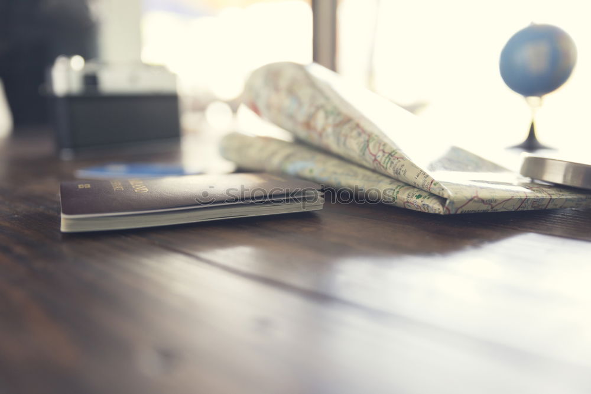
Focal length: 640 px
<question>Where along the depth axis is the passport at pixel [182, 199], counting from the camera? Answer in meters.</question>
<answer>The camera is separated from the passport at pixel [182, 199] by 0.326 meters.</answer>
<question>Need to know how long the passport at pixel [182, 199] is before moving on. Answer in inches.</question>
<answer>The estimate for the length of the passport at pixel [182, 199] is 5.3 inches.</answer>
